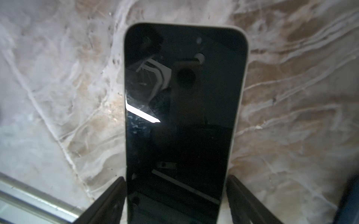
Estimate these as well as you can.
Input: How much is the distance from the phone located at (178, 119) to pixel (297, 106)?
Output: 7.9 centimeters
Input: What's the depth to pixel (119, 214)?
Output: 8.4 centimeters
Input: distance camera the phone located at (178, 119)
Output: 8.7 centimeters
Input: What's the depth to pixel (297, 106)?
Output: 8.3 centimeters
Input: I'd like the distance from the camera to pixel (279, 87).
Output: 8.1 centimeters
